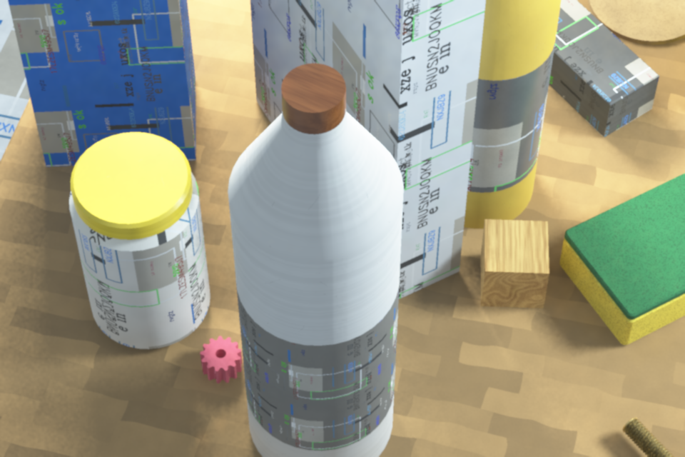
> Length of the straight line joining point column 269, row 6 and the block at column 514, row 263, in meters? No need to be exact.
~0.22 m
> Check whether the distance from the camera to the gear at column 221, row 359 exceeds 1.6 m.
No
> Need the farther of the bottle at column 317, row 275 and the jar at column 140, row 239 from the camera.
The jar
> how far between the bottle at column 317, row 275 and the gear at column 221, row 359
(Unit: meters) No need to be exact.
~0.23 m
